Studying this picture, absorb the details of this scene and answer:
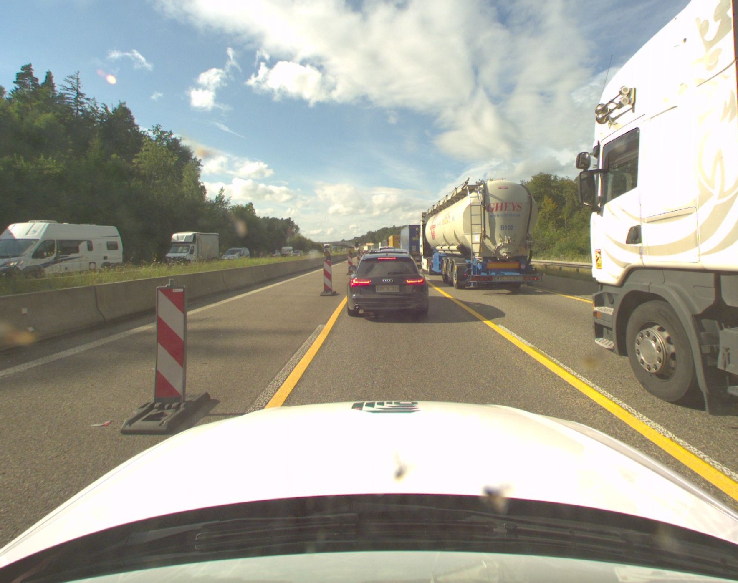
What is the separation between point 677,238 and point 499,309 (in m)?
6.55

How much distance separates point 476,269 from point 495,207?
2.10 m

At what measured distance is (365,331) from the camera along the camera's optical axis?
8.08 metres

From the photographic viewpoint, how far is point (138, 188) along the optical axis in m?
48.2

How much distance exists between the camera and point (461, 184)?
13.7 m

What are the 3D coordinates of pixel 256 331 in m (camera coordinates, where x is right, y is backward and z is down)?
(-2.10, -7.74, 0.72)

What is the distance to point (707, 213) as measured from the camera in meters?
3.19

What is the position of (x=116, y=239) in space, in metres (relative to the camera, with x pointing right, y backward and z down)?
(-12.74, -20.64, -2.63)

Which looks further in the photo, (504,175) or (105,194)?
(105,194)

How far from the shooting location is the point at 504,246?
12.7 m

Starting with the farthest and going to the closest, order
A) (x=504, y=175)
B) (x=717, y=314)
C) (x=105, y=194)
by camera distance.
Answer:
(x=105, y=194), (x=504, y=175), (x=717, y=314)

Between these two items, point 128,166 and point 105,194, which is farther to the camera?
point 128,166

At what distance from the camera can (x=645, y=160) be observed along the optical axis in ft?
12.9

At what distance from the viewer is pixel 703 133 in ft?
10.5

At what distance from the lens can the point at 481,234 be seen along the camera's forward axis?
1296 centimetres

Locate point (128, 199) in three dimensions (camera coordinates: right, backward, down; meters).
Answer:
(-28.25, -47.56, -10.81)

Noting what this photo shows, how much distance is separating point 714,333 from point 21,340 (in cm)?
941

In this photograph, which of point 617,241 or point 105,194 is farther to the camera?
point 105,194

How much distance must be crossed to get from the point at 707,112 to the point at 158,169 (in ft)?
182

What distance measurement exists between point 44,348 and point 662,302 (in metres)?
8.67

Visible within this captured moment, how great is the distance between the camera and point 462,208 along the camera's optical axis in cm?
1354

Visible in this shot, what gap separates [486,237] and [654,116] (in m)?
8.98

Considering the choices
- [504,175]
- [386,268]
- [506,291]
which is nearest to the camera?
[386,268]
